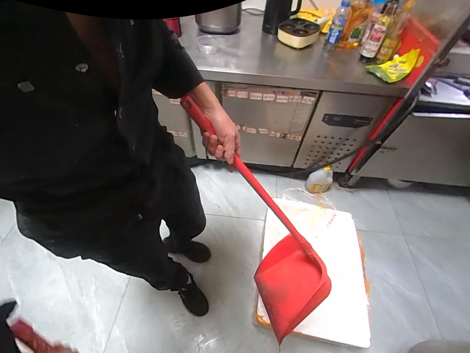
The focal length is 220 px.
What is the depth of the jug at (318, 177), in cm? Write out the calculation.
Edges: (305, 181), (332, 181)
Actual size ≈ 17.9 cm
Size in pixels = 332 - 305 = 27 px
Depth = focal length * actual size / size in pixels = 220 * 17.9 / 27 = 145.9 cm
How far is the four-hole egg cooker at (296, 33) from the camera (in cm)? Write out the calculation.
Edges: (277, 33), (320, 32)
Actual size ≈ 22.3 cm
Size in pixels = sqrt((320 - 277)^2 + (33 - 32)^2) = 43 px
Depth = focal length * actual size / size in pixels = 220 * 22.3 / 43 = 114.1 cm
